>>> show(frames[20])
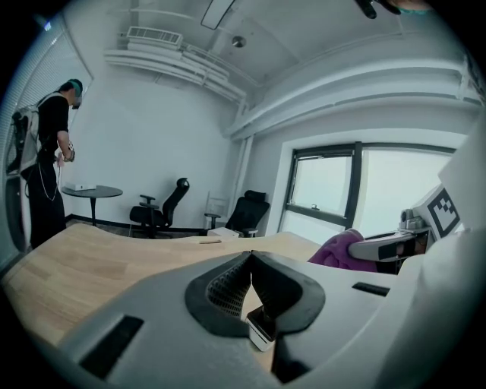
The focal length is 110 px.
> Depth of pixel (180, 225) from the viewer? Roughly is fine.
1.9 m.
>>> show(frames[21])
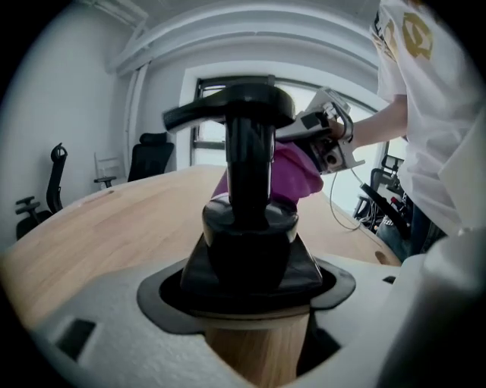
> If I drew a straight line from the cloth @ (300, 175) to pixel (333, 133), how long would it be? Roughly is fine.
0.1 m.
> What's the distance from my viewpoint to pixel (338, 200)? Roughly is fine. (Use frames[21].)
1.3 m.
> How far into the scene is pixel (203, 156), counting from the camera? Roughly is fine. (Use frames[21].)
1.4 m.
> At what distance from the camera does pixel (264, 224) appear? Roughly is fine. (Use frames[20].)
1.6 m.
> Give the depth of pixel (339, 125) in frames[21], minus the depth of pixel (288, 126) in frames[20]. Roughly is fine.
-1.3 m.
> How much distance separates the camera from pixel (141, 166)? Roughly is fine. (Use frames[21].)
0.9 m.
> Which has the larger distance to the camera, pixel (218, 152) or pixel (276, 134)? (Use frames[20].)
Pixel (218, 152).
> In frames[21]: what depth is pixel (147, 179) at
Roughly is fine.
0.3 m.
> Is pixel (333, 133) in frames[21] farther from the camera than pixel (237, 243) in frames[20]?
No.
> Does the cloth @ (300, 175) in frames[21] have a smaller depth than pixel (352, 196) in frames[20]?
Yes.
